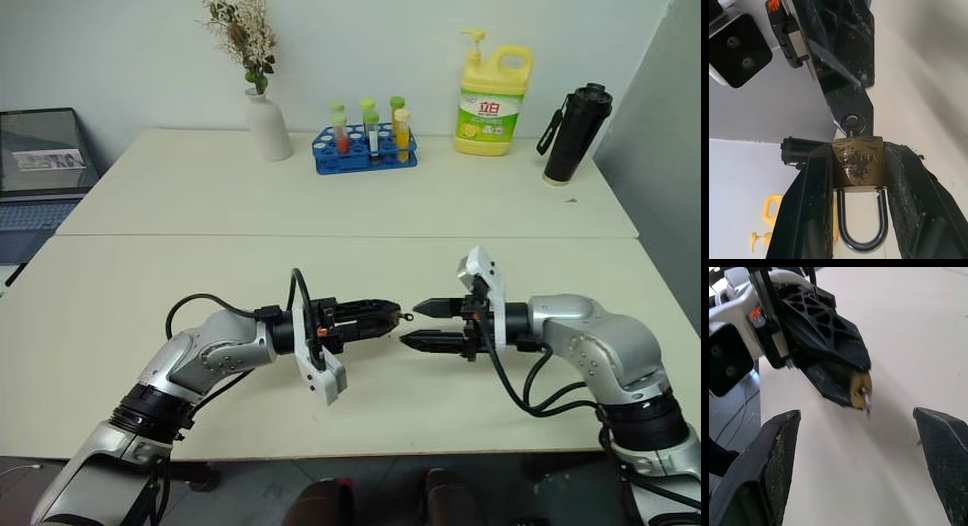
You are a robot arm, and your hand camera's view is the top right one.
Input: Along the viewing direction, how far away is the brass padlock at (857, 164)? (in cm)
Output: It's about 8.9 cm away.
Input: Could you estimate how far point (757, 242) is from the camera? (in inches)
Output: It's 25.2 in away.
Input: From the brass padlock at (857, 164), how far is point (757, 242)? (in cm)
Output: It's about 68.9 cm.
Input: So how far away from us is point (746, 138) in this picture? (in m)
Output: Looks like 0.910 m.
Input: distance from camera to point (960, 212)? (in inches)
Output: Approximately 2.4 in.
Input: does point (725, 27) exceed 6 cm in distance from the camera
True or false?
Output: true
